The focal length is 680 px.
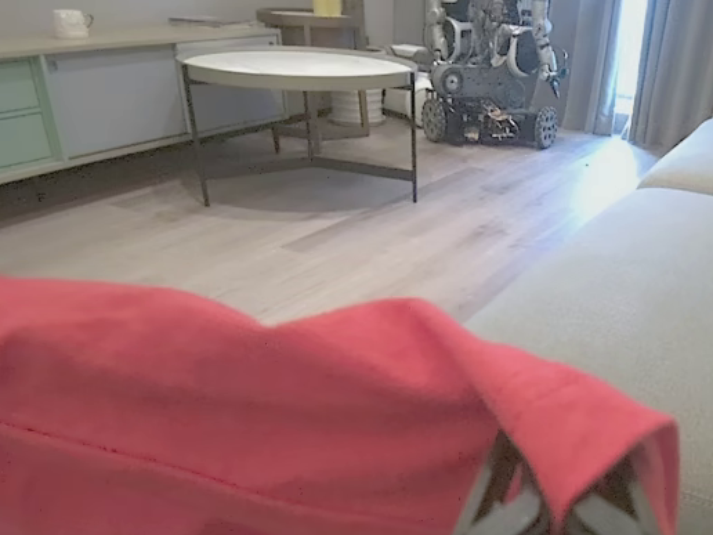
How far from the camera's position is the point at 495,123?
3498 mm

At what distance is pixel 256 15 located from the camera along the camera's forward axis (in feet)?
11.000

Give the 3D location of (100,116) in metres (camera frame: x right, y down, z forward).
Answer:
(-0.811, -0.481, 2.629)

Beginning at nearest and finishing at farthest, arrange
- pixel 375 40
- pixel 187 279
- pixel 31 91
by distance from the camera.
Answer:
pixel 187 279
pixel 31 91
pixel 375 40

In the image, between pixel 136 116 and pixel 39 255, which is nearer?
pixel 39 255

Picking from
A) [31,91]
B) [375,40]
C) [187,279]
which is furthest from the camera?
[375,40]

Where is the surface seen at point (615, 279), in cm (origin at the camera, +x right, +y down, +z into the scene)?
(41.7, 1.4, 106.7)

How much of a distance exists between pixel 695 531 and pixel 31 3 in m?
2.775

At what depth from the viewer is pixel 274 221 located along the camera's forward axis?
2457 millimetres

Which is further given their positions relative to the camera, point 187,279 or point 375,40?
point 375,40

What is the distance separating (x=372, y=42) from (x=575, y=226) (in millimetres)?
2040

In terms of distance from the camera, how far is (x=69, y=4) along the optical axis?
111.67 inches

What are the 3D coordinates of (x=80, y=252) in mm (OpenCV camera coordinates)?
(-763, -30, 2248)

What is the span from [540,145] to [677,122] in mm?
784

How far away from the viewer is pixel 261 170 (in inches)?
115.31

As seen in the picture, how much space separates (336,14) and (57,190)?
1381 mm

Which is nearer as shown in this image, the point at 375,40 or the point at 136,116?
the point at 136,116

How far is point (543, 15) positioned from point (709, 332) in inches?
113.45

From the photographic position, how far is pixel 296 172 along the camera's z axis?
3000mm

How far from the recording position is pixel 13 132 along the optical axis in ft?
7.926

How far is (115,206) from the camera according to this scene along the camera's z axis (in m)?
2.633

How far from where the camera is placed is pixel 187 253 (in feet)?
7.254

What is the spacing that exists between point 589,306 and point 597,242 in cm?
29.8
